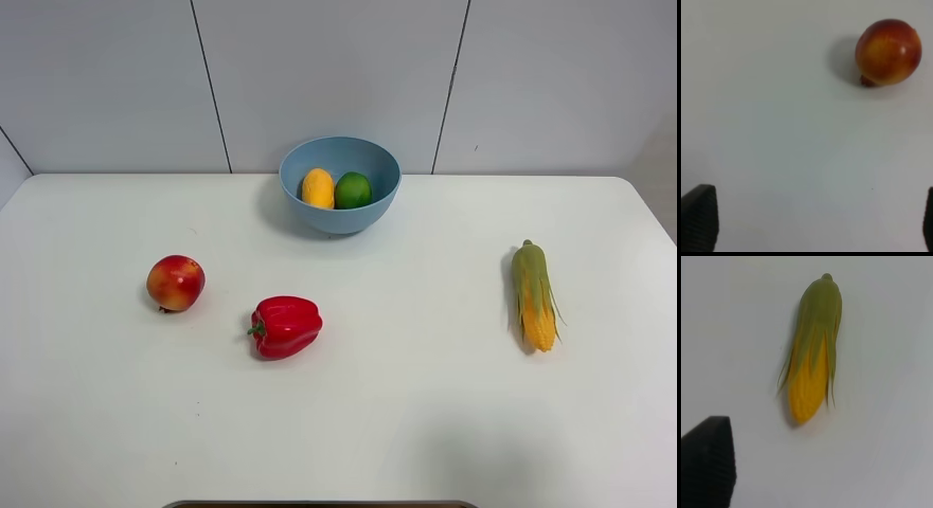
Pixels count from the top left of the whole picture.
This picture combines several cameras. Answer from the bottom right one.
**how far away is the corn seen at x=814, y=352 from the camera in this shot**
0.428 m.

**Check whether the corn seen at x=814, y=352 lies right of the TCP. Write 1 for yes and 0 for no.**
0

